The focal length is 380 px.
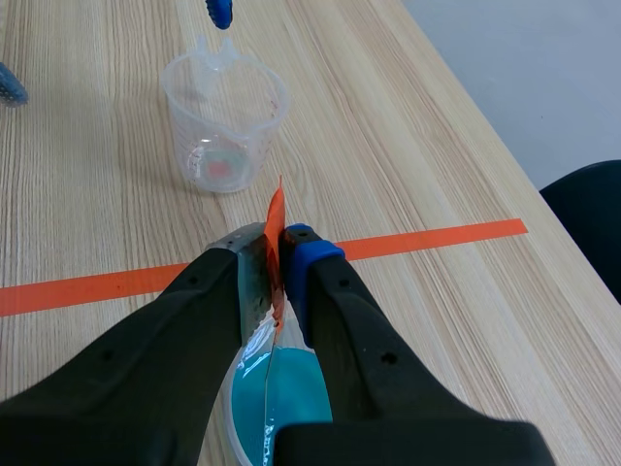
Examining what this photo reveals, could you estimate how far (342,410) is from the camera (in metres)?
0.079

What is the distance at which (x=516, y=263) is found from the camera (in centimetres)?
40.3

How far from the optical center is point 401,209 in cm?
39.4

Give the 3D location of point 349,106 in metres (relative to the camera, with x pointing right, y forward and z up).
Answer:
(0.041, 0.462, 0.152)

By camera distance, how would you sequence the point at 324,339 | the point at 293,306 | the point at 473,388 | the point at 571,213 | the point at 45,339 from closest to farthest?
the point at 324,339 < the point at 293,306 < the point at 45,339 < the point at 473,388 < the point at 571,213

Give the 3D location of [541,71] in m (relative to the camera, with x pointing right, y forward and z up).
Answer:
(0.487, 0.808, 0.344)

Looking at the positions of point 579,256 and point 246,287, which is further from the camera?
point 579,256

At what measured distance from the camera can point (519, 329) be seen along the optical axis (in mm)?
357

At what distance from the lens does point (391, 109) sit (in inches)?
19.06

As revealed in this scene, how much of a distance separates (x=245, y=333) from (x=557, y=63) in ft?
3.082

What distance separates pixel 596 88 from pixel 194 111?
0.852m

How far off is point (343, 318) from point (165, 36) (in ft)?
1.523

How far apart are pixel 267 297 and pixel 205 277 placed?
4.0cm

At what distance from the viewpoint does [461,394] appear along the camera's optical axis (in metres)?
0.303

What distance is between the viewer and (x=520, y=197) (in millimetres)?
466

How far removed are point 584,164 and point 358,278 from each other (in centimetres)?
107.3

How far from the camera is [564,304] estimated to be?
39.2 centimetres

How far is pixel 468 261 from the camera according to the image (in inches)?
15.10

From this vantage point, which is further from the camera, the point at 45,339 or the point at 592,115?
the point at 592,115

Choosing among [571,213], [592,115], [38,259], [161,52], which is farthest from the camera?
[592,115]

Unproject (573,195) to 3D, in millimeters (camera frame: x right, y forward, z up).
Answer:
(348, 508, 48)

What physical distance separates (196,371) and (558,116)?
1.022 m

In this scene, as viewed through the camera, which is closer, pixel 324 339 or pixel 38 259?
pixel 324 339
